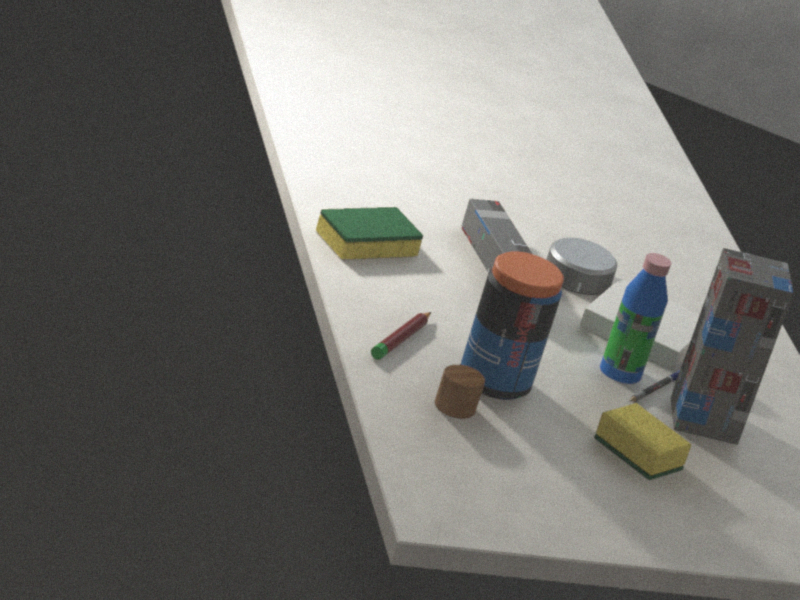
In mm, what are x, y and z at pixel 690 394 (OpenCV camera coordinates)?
(323, 105, 3115)

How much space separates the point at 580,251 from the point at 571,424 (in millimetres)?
359

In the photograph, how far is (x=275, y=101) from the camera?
362.5 cm

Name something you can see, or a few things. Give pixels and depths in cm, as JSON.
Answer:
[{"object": "cylinder", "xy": [459, 391], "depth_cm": 302.2}, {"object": "box", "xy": [731, 346], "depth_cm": 308.5}]

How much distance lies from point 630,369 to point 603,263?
0.724ft

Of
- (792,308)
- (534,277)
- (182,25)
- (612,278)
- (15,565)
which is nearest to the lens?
(534,277)

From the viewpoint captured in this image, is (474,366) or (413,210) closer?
(474,366)

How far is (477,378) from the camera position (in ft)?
9.975

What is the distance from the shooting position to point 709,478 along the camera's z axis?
10.055 feet

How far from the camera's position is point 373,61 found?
3816 millimetres

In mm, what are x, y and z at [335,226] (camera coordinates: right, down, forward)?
(-76, -87, 3296)

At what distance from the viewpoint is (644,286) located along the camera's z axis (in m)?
3.154

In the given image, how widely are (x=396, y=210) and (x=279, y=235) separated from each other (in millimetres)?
1733

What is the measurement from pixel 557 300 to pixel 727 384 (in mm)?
220

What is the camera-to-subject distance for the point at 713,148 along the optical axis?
5934mm

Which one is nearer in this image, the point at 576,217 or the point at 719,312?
the point at 719,312

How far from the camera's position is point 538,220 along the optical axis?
351.6 centimetres

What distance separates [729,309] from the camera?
3.063m
